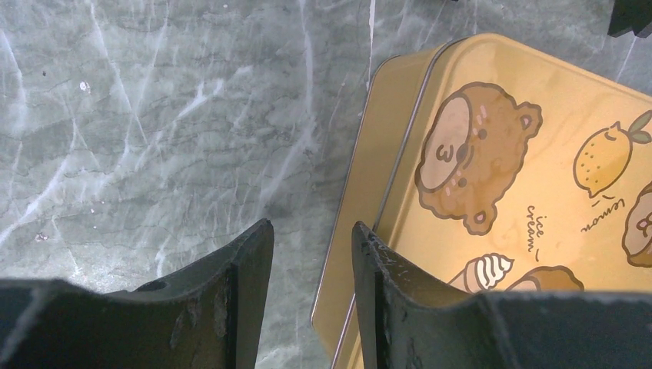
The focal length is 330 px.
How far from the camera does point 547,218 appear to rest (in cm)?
15.6

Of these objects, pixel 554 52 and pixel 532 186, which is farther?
pixel 554 52

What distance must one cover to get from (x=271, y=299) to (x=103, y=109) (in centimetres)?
13.0

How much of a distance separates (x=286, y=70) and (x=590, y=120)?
0.143 metres

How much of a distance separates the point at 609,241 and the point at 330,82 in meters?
0.165

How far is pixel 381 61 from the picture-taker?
0.603 ft

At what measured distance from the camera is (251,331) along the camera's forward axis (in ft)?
0.334

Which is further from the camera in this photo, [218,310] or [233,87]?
[233,87]

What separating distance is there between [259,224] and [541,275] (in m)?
0.141

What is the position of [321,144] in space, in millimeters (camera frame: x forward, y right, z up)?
(183, -2, 23)

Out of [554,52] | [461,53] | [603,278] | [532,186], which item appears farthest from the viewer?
[554,52]

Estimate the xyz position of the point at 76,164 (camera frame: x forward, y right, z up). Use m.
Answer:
(0.145, -0.110, 0.010)

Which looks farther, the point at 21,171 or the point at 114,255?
the point at 114,255

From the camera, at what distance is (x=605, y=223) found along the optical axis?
0.540 ft

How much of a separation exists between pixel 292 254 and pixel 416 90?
11.1 centimetres

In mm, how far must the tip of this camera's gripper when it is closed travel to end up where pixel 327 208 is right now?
45

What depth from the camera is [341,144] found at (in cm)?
18.7

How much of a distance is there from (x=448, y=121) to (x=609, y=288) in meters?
0.139

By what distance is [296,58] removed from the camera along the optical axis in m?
0.167

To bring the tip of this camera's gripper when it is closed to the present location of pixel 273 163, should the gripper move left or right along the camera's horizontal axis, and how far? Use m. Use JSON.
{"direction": "left", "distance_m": 0.021}

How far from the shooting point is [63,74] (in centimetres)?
13.6

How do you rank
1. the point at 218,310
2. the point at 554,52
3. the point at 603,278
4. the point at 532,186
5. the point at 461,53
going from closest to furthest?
the point at 218,310 → the point at 461,53 → the point at 532,186 → the point at 603,278 → the point at 554,52

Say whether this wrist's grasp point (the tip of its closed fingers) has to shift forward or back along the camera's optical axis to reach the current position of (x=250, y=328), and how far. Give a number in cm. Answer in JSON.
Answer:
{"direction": "back", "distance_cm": 5.0}

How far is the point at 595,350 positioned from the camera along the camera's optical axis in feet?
0.101

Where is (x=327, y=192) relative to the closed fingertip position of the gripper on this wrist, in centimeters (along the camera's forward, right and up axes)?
(4.1, 0.7, 1.4)

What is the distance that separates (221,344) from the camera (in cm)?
7.4

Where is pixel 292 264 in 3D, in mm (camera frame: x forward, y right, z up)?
(194, -19, -46)
